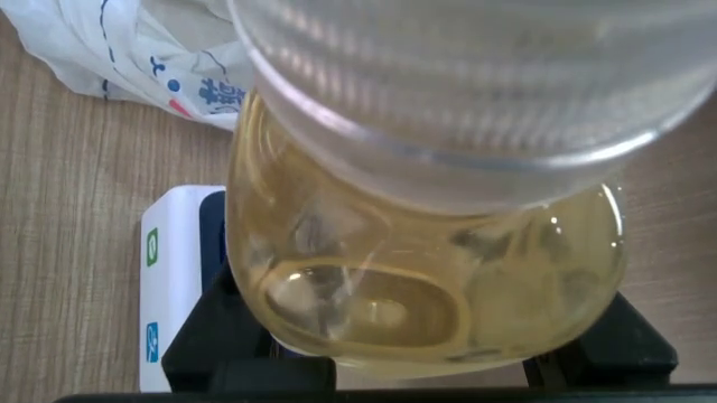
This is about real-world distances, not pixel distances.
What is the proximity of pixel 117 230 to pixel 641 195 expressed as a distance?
423 mm

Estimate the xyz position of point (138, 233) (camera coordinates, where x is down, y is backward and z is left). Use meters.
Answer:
(0.018, -0.205, 0.123)

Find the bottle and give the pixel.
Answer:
(425,258)

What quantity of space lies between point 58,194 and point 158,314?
0.285ft

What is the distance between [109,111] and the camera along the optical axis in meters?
0.217

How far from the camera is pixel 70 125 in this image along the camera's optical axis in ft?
0.661

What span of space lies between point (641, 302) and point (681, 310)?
2.8 centimetres

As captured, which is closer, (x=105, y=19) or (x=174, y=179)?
(x=105, y=19)

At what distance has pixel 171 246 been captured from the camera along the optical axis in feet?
0.550

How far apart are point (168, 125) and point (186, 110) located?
0.062 meters

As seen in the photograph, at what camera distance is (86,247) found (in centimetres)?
18.8

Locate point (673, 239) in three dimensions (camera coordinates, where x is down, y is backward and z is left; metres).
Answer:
(0.034, -0.328, -0.285)

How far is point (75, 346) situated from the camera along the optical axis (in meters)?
0.172

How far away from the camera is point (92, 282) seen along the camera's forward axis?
184mm

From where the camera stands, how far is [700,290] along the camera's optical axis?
0.316 metres

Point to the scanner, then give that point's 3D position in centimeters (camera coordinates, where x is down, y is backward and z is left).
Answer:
(179, 280), at (3.5, -16.1, 7.9)

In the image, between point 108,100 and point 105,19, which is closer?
point 105,19

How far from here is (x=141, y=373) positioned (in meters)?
0.175

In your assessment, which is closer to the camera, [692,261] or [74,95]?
[74,95]
